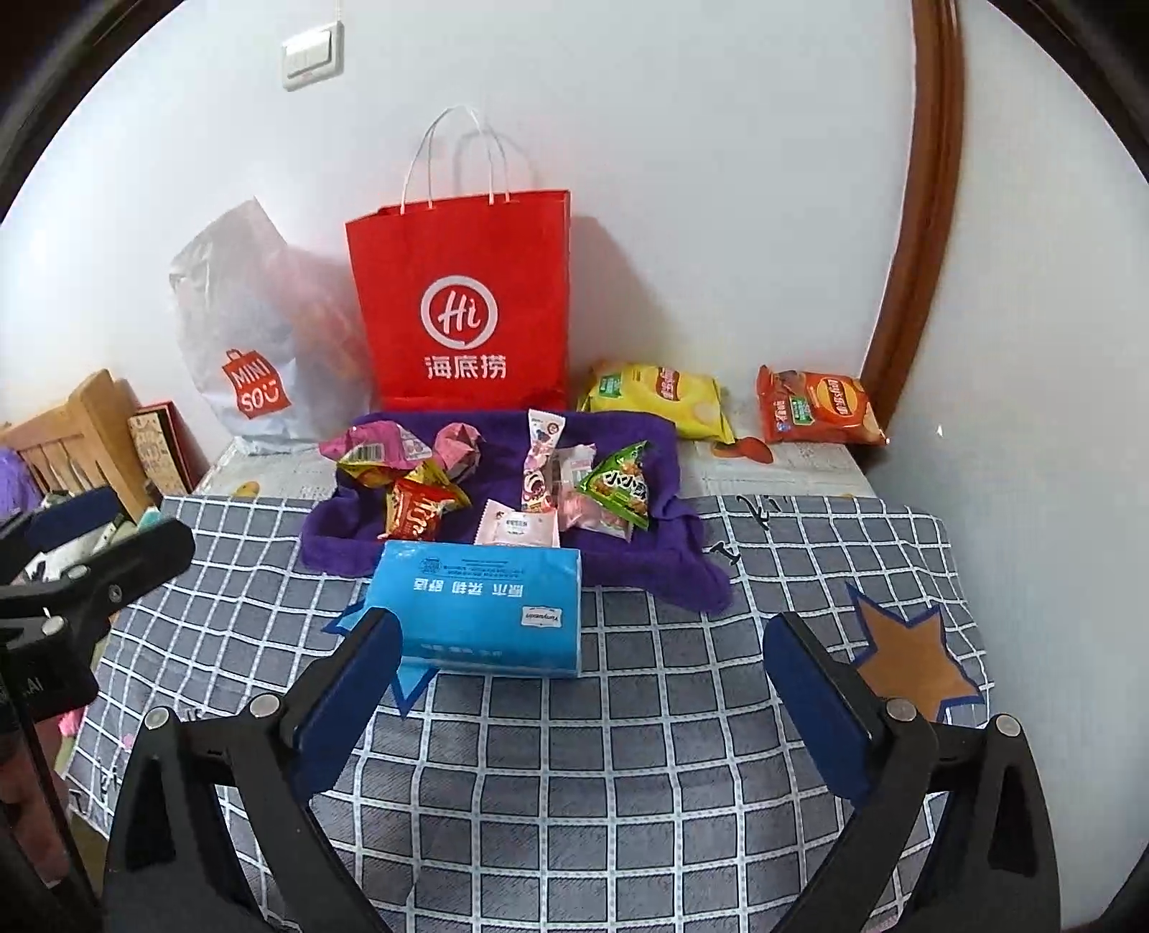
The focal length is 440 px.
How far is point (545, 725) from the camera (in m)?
0.276
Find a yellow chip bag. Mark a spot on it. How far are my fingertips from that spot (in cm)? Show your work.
Where the fingertips would meet: pixel (586, 610), depth ≈ 12.9 cm
Yellow chip bag: pixel (688, 400), depth ≈ 52.5 cm
Forward = object depth - fingertip depth = 52.5 - 12.9 = 39.6 cm
Right of the fingertips ≈ 12.8 cm
Down from the fingertips ≈ -14.4 cm
Total distance = √(forward² + right² + down²) = √(39.6² + 12.8² + (-14.4)²) = 44.0 cm
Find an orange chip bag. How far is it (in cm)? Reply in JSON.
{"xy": [803, 406], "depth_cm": 52.6}
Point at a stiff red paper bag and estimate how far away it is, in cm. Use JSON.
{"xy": [464, 283], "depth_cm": 40.1}
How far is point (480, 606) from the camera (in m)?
0.282
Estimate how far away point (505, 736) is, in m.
0.267
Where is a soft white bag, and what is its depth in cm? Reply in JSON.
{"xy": [273, 344], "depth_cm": 38.0}
